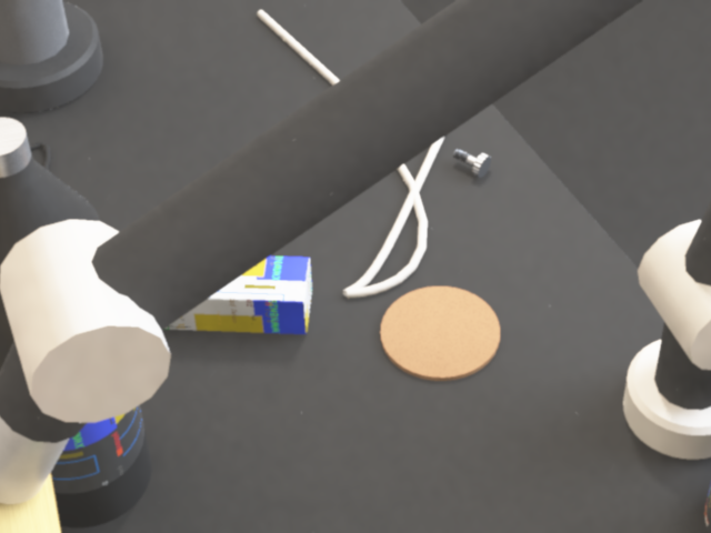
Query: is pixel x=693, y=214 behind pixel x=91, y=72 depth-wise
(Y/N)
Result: Y.
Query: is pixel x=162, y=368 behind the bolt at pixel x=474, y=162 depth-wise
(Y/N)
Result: N.
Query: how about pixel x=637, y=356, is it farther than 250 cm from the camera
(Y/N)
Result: N.
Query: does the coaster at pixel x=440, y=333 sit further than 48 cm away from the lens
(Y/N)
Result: Y.
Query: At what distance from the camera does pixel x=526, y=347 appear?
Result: Around 113.2 cm.
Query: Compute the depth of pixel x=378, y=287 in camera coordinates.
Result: Around 116.7 cm.
